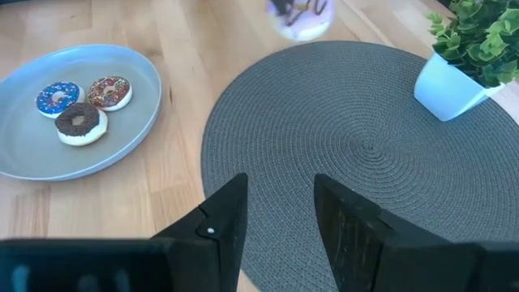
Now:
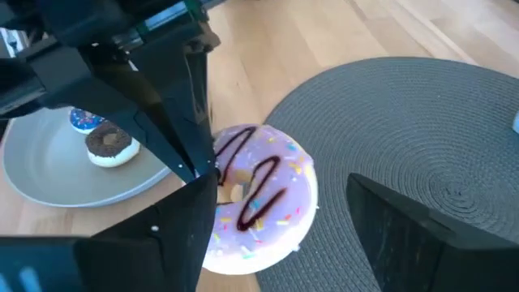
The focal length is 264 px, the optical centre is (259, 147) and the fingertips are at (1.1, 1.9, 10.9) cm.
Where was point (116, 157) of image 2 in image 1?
[86, 136]
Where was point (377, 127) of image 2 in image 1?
[312, 100]
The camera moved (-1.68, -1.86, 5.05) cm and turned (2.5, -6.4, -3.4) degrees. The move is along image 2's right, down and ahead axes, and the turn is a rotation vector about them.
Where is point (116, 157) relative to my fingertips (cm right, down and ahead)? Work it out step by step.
In image 1: (86, 136)
Lens distortion: small
Corrected for the turn = (86, 136) rotated by (-2.5, 6.4, 3.4) degrees = (126, 139)
Shift in y = 139 - 157 = -18 px
Pixels from centre = 139 - 147 = -8 px
Depth = (focal length * move down - pixels from centre * move ahead) / shift = (264 * (-1.86) - (-8) * 5.05) / (-18) = (-491.04 - (-40.4)) / (-18) = -450.64 / (-18) = 25.0 cm
Right of the camera = (x - centre x) * depth / focal length = (116 - 259) * 25.0 / 264 = -13.5 cm
Down from the camera = (y - centre y) * depth / focal length = (157 - 147) * 25.0 / 264 = 0.9 cm
From the fingertips = (right, down, depth) - fingertips = (-13.5, 0.9, 25.0) - (1.1, 1.9, 10.9) = (-14.6, -1.0, 14.1) cm
Would the fingertips close on that exact spot? no
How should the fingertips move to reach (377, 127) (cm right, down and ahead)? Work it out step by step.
In image 1: (312, 100)
Lens distortion: small
Corrected for the turn = (312, 100) rotated by (-2.5, 6.4, 3.4) degrees = (345, 115)
Shift in x = 345 - 377 = -32 px
Pixels from centre = 345 - 259 = 86 px
Depth = (focal length * move right - pixels from centre * move ahead) / shift = (264 * (-1.68) - 86 * 5.05) / (-32) = (-443.52 - 434.3) / (-32) = -877.82 / (-32) = 27.4 cm
Right of the camera = (x - centre x) * depth / focal length = (377 - 259) * 27.4 / 264 = 12.2 cm
Down from the camera = (y - centre y) * depth / focal length = (127 - 147) * 27.4 / 264 = -2.1 cm
From the fingertips = (right, down, depth) - fingertips = (12.2, -2.1, 27.4) - (1.1, 1.9, 10.9) = (11.1, -4.0, 16.5) cm
Would the fingertips close on that exact spot? no
